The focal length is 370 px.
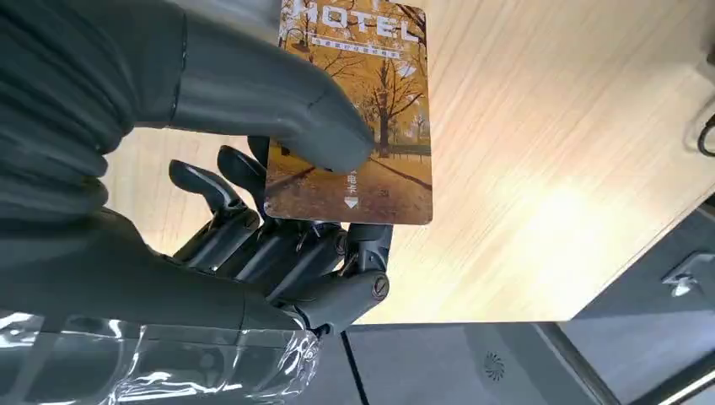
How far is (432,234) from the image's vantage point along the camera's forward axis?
0.335 metres

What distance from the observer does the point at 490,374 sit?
1.316m

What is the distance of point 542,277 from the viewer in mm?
441

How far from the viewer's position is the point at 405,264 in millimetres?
352

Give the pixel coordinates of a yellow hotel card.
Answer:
(396,118)
